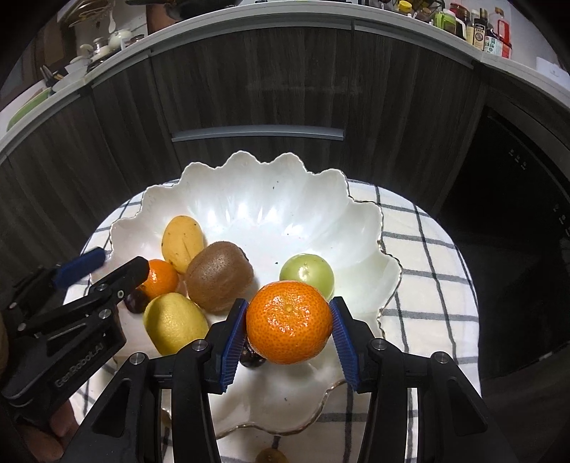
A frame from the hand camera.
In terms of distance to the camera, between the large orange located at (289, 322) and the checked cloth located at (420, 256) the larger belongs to the checked cloth.
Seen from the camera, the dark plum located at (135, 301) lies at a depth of 169 millimeters.
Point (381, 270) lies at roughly 161 millimeters from the camera.
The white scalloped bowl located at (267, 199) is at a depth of 269 millimeters.
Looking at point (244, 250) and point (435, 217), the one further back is point (435, 217).
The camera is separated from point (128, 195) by 877 millimeters.
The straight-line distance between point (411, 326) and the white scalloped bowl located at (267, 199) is 221 millimeters.
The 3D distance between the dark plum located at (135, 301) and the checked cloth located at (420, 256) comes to 320 millimeters.
